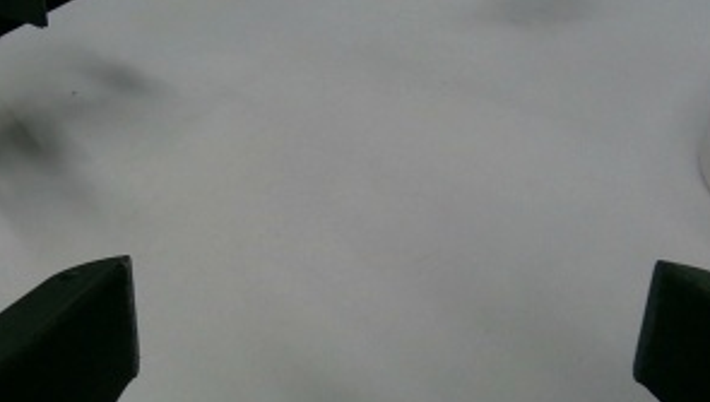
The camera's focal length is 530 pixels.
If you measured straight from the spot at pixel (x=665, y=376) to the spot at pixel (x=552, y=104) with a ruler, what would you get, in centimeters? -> 18.3 cm
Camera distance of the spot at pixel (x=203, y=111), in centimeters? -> 31.6 cm
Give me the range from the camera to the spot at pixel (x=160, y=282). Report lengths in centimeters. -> 22.5 cm
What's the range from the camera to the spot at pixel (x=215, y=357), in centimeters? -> 19.2 cm
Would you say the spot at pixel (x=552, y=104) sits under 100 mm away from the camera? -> nope
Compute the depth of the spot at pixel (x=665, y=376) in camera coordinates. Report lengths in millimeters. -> 87 mm
